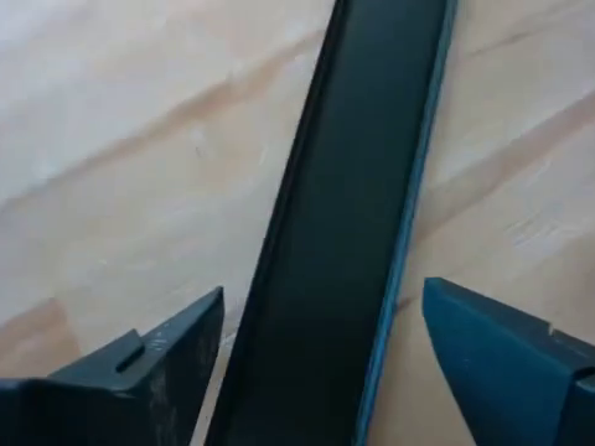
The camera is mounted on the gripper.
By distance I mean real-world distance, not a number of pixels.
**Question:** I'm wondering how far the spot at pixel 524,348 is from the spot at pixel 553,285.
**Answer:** About 102 mm, straight-line.

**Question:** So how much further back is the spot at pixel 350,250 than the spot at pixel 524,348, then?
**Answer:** It's 90 mm deeper.

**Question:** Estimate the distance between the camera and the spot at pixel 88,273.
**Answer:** It's about 164 mm away.

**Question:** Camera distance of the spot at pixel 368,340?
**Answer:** The spot at pixel 368,340 sits about 150 mm away.

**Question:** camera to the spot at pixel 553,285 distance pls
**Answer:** Around 152 mm.

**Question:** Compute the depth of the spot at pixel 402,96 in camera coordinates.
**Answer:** Around 173 mm.

